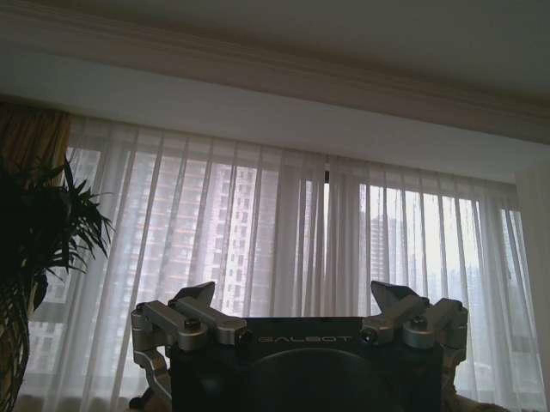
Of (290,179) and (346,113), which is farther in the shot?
(290,179)

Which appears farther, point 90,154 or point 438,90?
point 90,154

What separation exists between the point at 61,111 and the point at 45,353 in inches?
60.75

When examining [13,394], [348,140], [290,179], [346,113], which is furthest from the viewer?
[290,179]

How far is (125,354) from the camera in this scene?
2.077m

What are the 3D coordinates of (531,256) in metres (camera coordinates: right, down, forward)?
(1.706, 0.316, 2.249)

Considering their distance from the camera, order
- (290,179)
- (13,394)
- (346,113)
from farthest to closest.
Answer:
(290,179), (346,113), (13,394)

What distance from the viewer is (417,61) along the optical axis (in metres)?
1.800

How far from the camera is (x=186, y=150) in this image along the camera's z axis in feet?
8.230

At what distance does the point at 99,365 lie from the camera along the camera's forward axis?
2068 mm

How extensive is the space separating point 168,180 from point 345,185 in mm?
1364

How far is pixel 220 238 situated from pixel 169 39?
1.278m

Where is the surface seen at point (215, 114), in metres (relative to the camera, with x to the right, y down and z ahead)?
(-0.373, -0.580, 2.077)

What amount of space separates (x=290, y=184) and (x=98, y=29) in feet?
5.066

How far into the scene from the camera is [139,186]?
2.386 metres

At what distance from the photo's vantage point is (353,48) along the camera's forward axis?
1.752 meters

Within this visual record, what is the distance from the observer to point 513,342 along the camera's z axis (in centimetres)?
267.0

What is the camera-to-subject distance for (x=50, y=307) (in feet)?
6.960

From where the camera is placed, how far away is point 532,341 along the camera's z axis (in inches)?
105.78

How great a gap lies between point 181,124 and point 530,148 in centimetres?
224.8

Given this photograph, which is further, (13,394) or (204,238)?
(204,238)

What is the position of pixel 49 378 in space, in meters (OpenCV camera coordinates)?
(-1.363, 1.024, 2.024)

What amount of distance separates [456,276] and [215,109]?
2.244m
